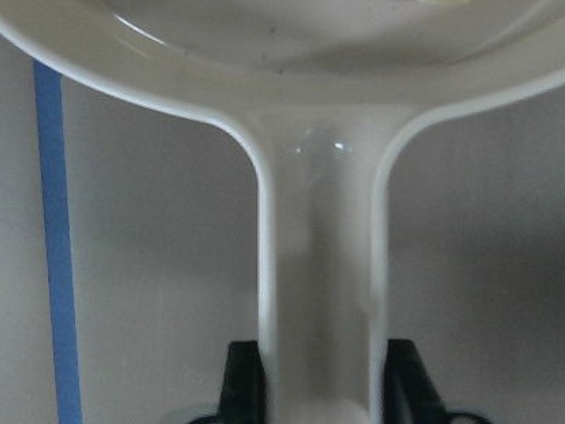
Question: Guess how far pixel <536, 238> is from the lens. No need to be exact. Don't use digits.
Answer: Two hundred twenty-five millimetres.

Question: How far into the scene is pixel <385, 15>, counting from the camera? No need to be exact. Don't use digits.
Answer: Two hundred millimetres.

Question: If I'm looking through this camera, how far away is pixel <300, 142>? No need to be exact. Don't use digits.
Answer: One hundred fifty-six millimetres.

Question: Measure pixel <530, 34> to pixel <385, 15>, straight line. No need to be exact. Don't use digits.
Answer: Forty-three millimetres.

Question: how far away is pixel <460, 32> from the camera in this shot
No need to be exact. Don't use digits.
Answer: One hundred ninety-eight millimetres.

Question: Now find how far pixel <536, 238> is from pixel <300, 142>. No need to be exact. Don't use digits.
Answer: One hundred thirteen millimetres.

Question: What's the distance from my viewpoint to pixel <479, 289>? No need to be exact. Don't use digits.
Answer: Two hundred twenty-nine millimetres.

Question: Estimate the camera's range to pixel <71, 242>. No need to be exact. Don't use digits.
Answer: Two hundred thirty-seven millimetres.

